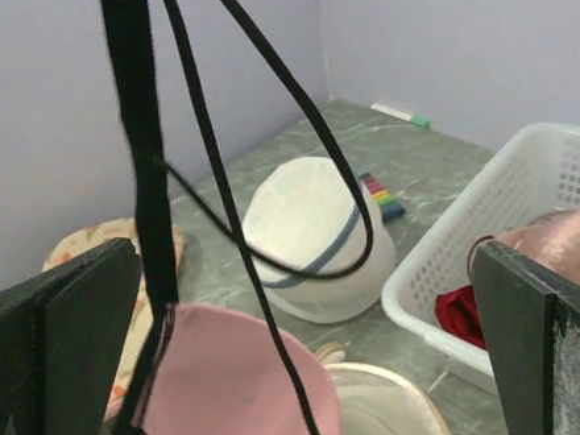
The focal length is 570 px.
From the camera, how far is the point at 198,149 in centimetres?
91.7

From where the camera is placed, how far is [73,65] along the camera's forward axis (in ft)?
2.438

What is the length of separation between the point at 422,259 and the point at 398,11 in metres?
0.449

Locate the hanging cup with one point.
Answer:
[231,410]

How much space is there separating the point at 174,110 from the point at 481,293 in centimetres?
77.7

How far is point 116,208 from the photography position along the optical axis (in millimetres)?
863

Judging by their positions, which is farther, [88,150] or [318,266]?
[88,150]

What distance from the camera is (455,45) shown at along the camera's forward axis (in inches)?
30.63

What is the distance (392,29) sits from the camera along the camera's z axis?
2.813 feet

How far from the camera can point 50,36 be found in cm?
71.3

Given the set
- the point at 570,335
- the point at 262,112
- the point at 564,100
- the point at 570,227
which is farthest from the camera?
the point at 262,112

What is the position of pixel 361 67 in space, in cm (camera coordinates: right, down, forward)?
(12.3, -25.5, 95.7)

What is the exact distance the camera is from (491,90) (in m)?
0.769

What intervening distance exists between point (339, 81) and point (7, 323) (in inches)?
38.42

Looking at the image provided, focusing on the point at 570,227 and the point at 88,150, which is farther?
the point at 88,150

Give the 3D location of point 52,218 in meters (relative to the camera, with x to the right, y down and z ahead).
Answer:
(-0.324, 0.000, 0.804)

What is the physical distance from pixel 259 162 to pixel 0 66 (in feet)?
1.274

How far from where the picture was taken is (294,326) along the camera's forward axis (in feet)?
2.114
